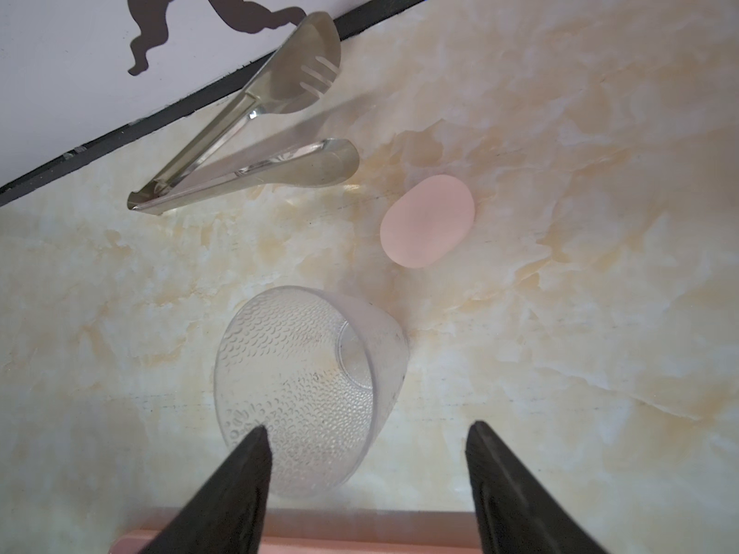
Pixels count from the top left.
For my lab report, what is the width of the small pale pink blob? 1.6 inches
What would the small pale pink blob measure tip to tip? 2.3 inches
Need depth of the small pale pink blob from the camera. 7.2 inches
